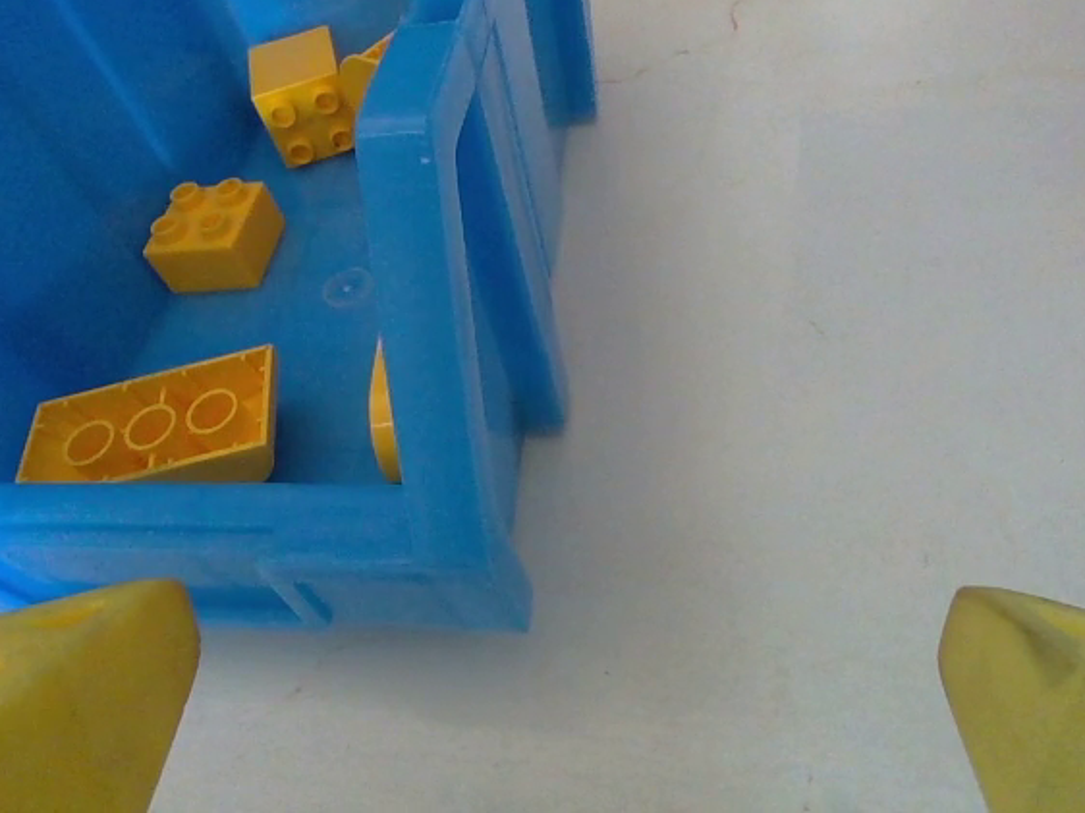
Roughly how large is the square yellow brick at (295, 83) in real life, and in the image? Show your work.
Real size ≈ 4.6 cm
Edge pixels: (283, 40), (318, 158)
Apparent size = sqrt((318 - 283)^2 + (158 - 40)^2) = 123 px
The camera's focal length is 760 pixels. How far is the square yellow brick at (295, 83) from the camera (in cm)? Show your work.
Depth = focal length * real size / apparent size = 760 * 4.6 / 123 = 28.4 cm
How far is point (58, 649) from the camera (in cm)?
7.2
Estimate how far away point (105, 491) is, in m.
0.141
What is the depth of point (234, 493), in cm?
13.5
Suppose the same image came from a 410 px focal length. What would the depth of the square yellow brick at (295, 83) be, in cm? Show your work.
Depth = focal length * real size / apparent size = 410 * 4.6 / 123 = 15.3 cm
